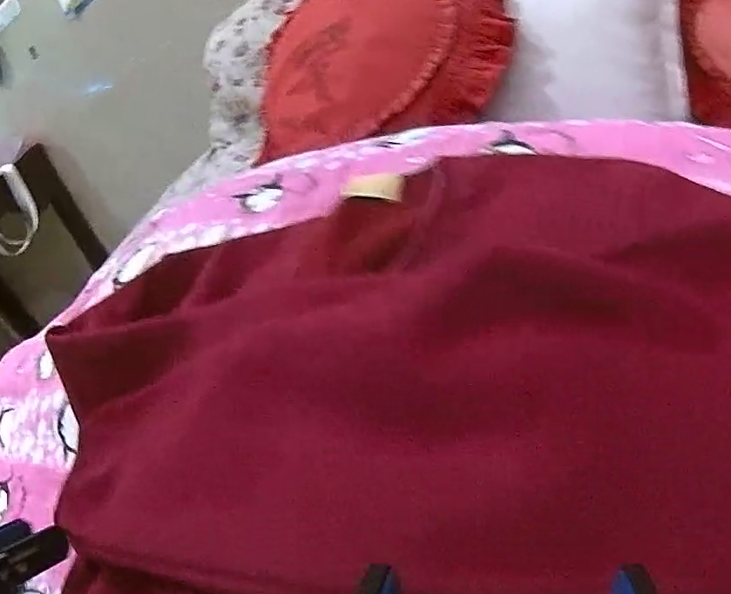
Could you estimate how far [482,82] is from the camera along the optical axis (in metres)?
0.569

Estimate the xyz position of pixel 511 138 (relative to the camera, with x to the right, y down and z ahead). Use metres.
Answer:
(0.088, -0.107, 0.333)

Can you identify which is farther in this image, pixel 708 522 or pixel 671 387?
pixel 671 387

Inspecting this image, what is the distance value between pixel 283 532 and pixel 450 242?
5.48 inches

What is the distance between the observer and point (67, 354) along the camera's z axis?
0.290m

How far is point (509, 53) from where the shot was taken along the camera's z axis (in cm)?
56.5

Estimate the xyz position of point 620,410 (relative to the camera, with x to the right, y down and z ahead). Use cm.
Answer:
(7.6, 3.2, 14.5)

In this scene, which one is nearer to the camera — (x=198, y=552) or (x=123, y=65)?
(x=198, y=552)

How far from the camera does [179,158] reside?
59.50 inches

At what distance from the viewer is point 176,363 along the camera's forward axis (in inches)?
10.65

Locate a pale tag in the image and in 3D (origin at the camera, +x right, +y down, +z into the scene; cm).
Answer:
(372,187), at (0.2, -5.8, 28.3)

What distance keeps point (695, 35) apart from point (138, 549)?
0.784m

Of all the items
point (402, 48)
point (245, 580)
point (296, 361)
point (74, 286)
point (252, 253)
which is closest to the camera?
point (245, 580)

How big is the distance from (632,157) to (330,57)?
510 mm

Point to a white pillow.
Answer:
[590, 35]

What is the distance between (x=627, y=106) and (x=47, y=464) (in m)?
0.681

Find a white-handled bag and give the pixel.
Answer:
(18, 247)

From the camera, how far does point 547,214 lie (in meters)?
0.223

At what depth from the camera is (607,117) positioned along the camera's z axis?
568 millimetres

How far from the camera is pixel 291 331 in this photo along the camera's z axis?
22.7cm
